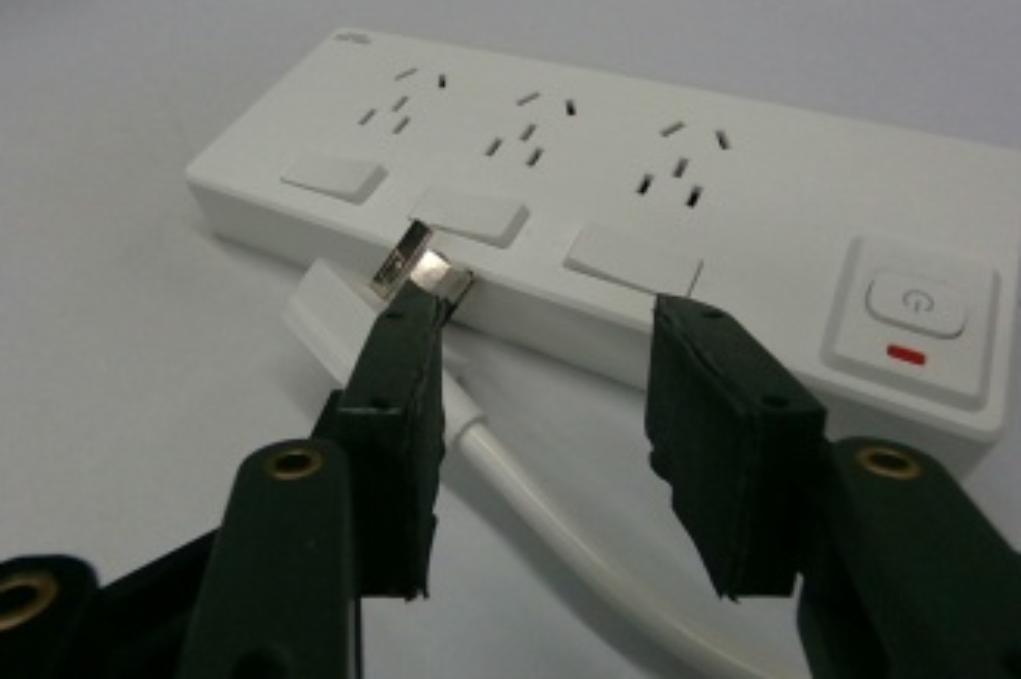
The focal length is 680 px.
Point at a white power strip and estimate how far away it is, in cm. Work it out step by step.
Pixel: (611, 188)
Opposite edges: (247, 114), (1014, 319)
Apparent span = √((1014 - 247)² + (319 - 114)²) = 794 px
Physical span ≈ 21.1 cm
Depth = focal length · physical span / apparent span = 680 · 21.1 / 794 = 18.1 cm
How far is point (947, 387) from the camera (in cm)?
12.7
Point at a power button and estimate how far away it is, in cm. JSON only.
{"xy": [916, 303], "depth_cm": 13.9}
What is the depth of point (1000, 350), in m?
0.133
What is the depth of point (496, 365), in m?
0.175
